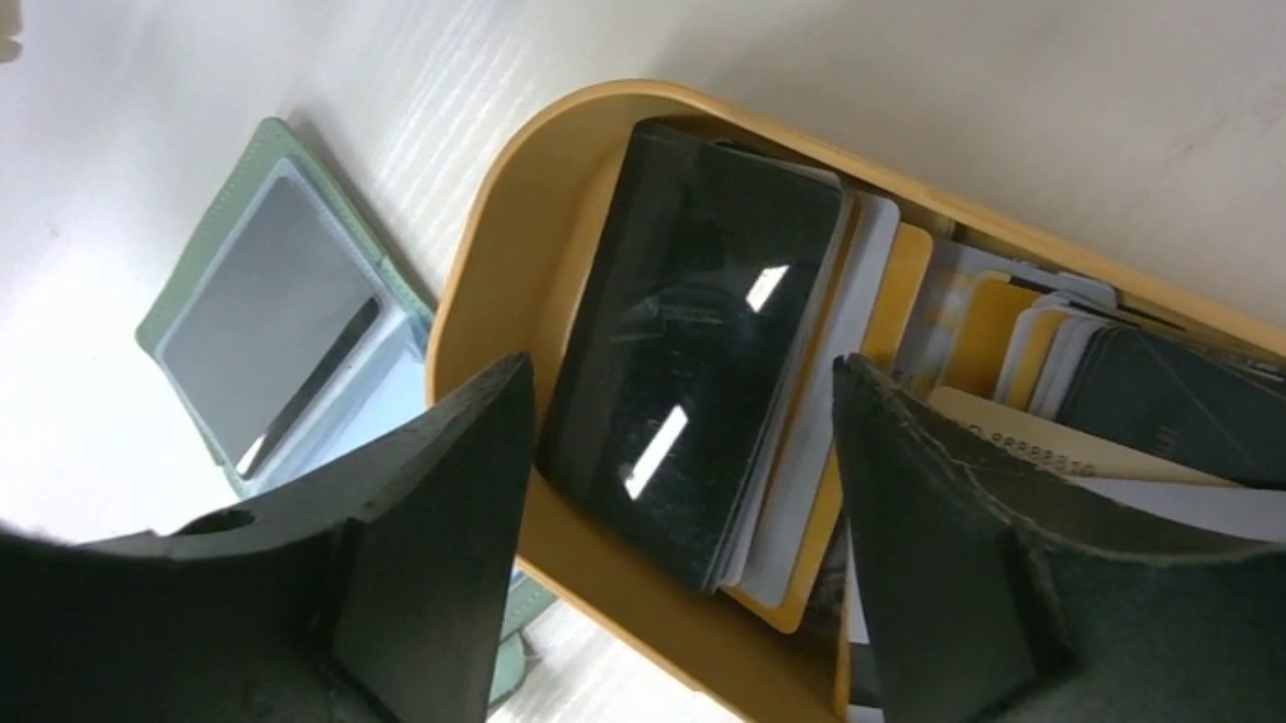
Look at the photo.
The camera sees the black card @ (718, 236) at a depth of 15.9 cm.
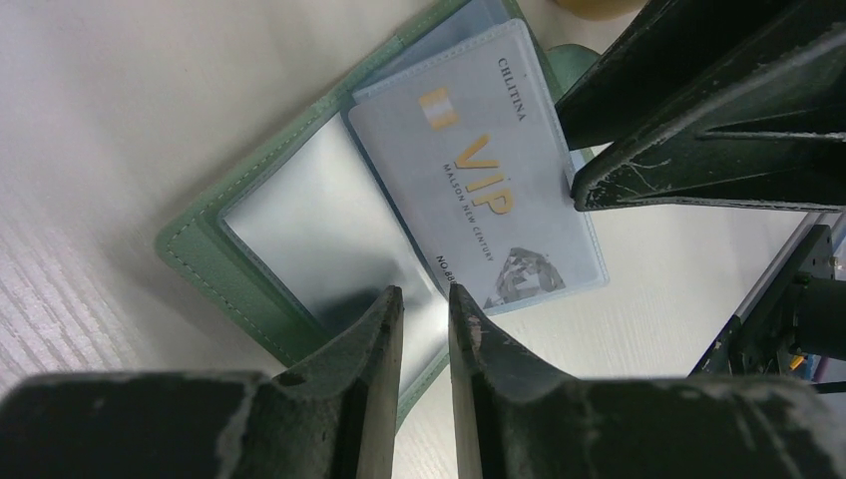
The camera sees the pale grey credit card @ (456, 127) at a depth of 12.7 cm.
